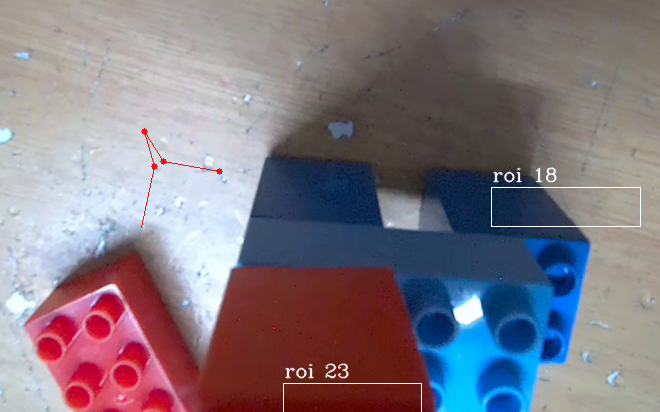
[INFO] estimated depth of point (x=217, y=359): 3.1 inches.
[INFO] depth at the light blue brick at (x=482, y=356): 4.7 inches.
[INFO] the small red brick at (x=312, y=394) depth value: 2.9 inches.
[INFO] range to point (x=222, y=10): 6.0 inches.
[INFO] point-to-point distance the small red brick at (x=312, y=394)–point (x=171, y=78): 4.4 inches.
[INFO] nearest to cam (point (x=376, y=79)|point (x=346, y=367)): Point (x=346, y=367).
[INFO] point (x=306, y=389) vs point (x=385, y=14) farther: Point (x=385, y=14).
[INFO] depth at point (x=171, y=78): 6.2 inches.
